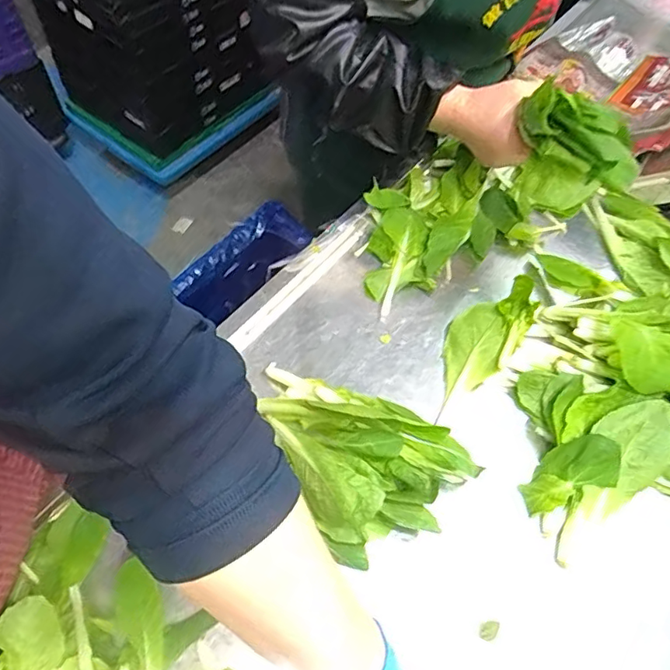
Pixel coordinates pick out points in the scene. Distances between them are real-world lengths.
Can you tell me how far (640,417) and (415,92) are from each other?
1.237ft

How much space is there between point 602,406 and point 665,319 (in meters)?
0.127

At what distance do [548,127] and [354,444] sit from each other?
13.36 inches

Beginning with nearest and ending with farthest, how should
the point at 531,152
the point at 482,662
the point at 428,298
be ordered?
the point at 482,662
the point at 531,152
the point at 428,298

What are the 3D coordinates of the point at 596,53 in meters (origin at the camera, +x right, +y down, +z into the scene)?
(0.397, -0.428, 0.840)

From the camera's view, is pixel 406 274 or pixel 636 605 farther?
pixel 406 274

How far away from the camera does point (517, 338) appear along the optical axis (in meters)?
0.566

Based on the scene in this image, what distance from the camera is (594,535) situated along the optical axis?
0.484 meters

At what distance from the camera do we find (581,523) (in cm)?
48.5

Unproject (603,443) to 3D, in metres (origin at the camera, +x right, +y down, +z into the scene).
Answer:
(0.236, 0.095, 0.486)

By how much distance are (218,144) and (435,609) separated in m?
1.555

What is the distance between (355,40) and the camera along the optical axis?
0.566m

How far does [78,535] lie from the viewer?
45.8 cm

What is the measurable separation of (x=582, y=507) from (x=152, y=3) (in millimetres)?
1398

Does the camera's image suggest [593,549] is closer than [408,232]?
Yes

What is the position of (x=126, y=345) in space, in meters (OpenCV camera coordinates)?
(-0.089, 0.004, 0.236)

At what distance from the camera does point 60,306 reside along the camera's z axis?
217 mm

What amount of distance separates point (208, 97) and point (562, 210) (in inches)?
47.51

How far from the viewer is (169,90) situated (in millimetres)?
1562

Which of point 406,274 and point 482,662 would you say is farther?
point 406,274

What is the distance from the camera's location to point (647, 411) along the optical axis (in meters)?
0.506

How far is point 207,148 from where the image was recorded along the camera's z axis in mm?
1729

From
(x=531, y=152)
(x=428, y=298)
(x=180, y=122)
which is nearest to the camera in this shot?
(x=531, y=152)
